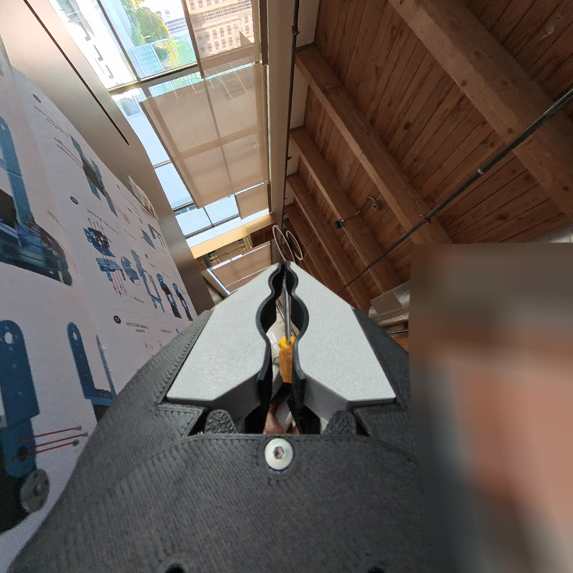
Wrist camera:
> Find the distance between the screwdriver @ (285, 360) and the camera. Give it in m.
roughly 0.22 m
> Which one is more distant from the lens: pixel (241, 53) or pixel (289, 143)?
pixel (289, 143)
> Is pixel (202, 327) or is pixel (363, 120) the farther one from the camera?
pixel (363, 120)
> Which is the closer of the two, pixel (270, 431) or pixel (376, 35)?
pixel (270, 431)
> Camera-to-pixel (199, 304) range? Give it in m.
roughly 0.38 m
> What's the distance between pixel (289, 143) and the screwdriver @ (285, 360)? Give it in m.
roughly 5.16 m
